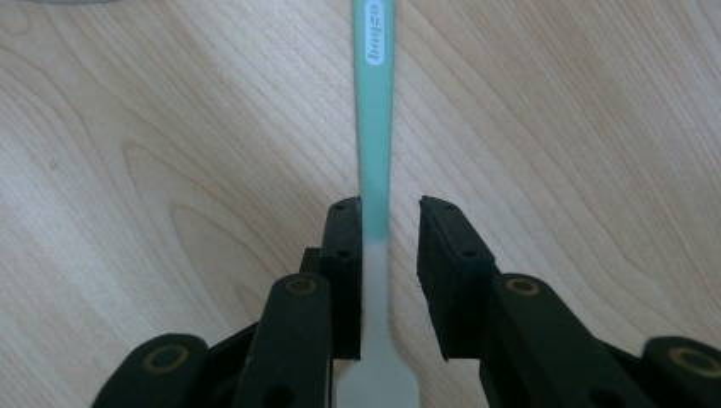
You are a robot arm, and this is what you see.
the spatula handle camera range = 13.6 centimeters
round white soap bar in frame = false
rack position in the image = not found
distance camera to the spot at pixel <468, 26> = 14.3 centimeters
